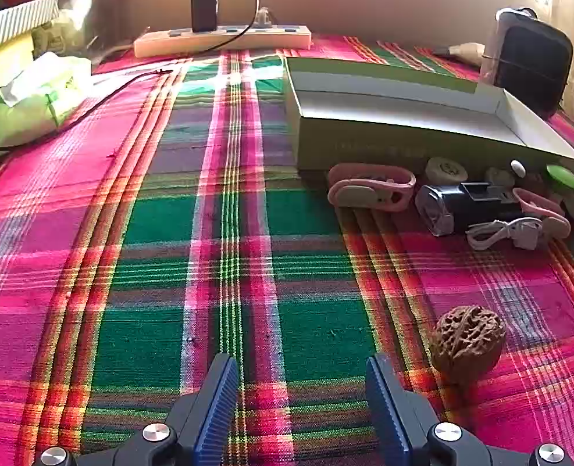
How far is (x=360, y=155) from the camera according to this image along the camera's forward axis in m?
0.213

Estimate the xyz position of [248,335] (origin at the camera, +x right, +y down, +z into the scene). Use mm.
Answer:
(-15, 40, 136)

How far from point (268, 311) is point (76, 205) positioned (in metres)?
0.139

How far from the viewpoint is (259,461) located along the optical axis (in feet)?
0.323

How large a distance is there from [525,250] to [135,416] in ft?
0.719

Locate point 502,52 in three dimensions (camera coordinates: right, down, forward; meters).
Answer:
(0.251, -0.225, 0.334)

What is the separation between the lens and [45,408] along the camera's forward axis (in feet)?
0.339

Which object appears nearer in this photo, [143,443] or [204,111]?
[143,443]

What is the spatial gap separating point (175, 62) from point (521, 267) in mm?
443

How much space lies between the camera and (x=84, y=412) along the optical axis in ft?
0.344

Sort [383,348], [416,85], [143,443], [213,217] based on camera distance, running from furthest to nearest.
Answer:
[416,85] > [213,217] > [383,348] > [143,443]

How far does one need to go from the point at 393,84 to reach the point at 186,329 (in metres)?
0.299

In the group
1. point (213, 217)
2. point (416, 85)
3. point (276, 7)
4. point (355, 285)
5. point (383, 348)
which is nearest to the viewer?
point (383, 348)

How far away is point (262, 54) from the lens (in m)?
0.439

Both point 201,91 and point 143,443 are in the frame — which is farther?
point 201,91

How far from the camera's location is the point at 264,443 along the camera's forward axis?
10.3cm

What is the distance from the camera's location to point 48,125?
0.251m

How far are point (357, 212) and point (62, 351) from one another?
0.534 feet

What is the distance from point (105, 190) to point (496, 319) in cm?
21.8

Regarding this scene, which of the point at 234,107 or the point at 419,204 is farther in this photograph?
the point at 234,107

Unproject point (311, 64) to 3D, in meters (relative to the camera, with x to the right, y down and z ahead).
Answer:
(0.021, -0.157, 0.306)

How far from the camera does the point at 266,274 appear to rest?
0.520ft

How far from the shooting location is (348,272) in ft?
0.532
